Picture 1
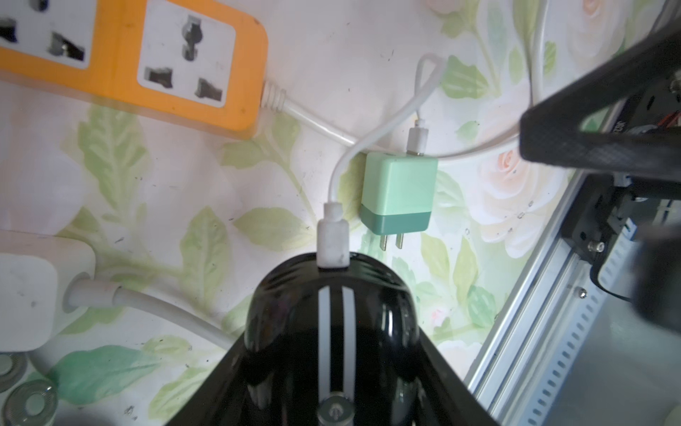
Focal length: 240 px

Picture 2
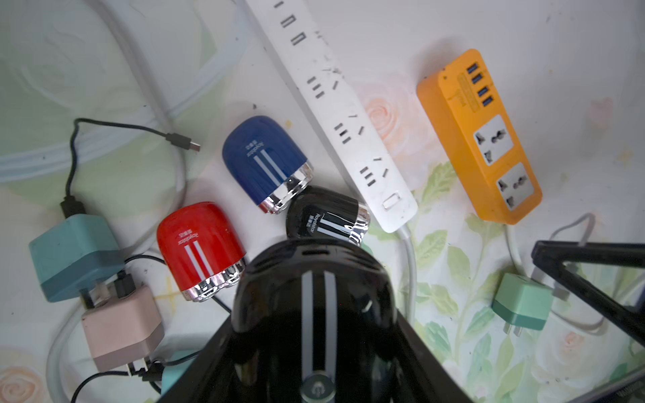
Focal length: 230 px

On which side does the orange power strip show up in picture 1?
Left

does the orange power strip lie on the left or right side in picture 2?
Right

